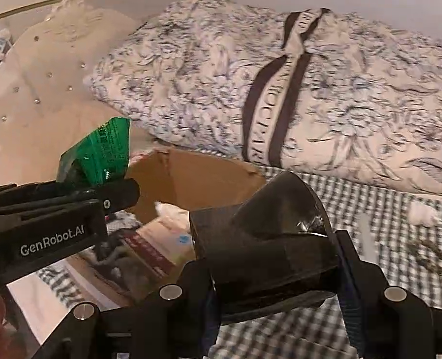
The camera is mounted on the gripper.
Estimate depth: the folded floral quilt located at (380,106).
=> roughly 581 mm
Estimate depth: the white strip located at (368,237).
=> roughly 465 mm
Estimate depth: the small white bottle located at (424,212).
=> roughly 445 mm
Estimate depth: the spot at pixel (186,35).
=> roughly 993 mm
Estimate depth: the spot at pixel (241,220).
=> roughly 111 mm
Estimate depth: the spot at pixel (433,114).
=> roughly 521 mm
